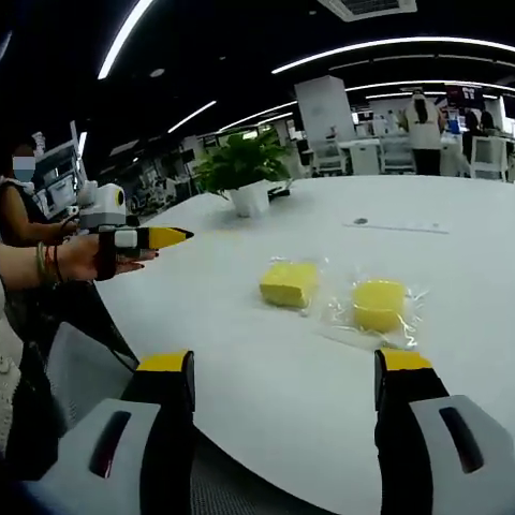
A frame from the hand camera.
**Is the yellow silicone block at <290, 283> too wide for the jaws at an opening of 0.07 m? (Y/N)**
Y

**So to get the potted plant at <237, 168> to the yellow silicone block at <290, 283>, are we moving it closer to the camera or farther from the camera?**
closer

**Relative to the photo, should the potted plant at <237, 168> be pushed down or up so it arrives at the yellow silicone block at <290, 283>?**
down

